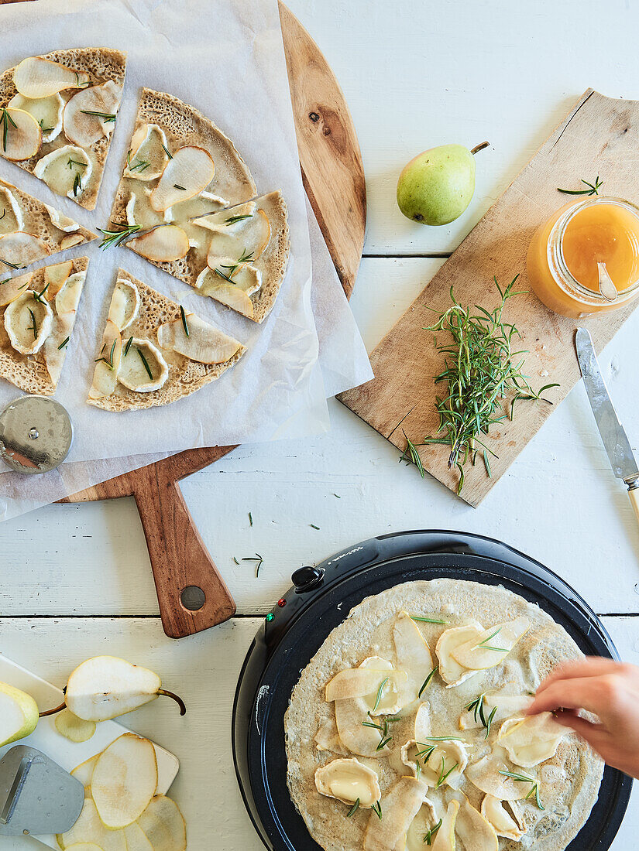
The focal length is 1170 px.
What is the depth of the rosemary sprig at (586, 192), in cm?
86.5
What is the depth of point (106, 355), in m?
0.865
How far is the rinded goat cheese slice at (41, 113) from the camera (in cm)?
86.4
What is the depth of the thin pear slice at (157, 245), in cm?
86.9
